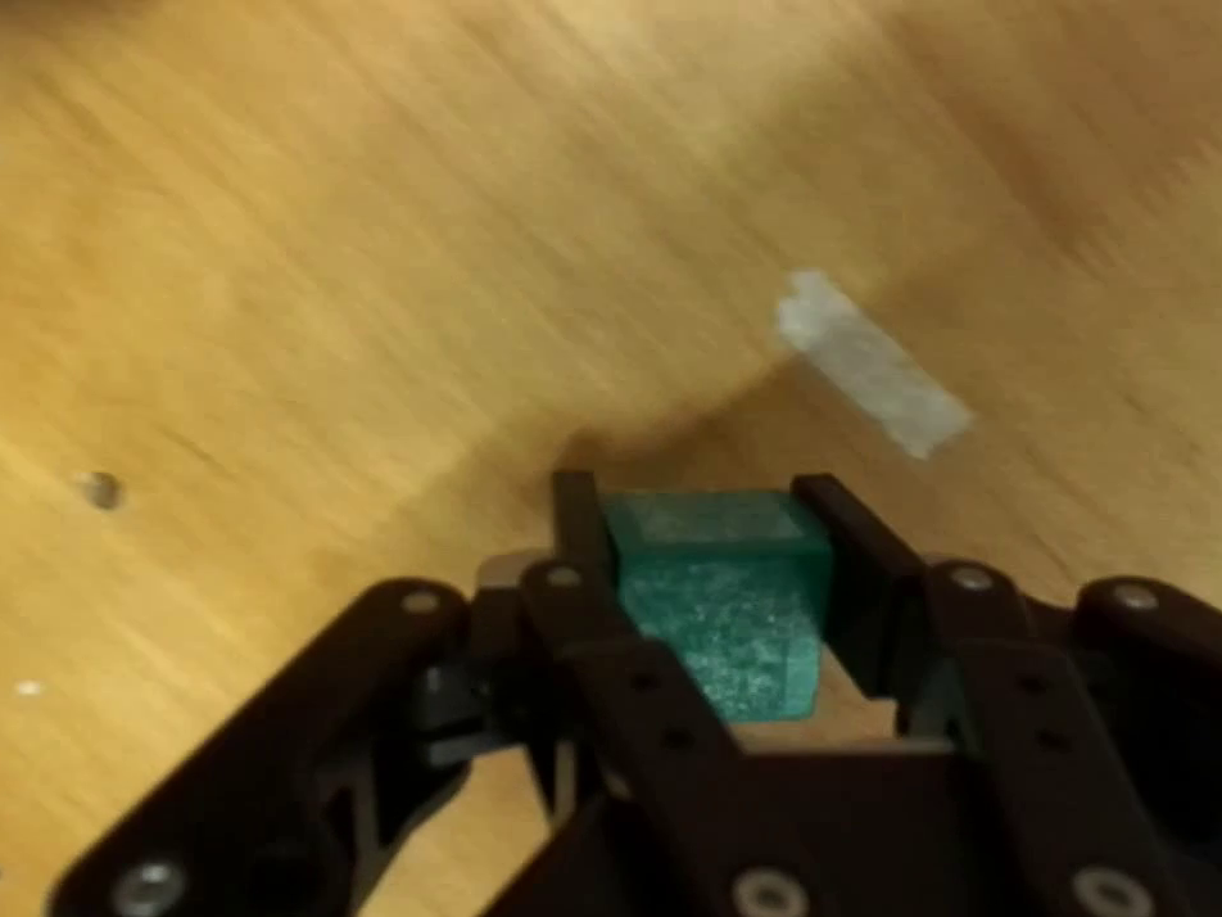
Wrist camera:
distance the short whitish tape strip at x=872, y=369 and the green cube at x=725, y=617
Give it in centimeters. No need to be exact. 6 cm
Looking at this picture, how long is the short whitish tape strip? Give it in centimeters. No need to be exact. 4 cm
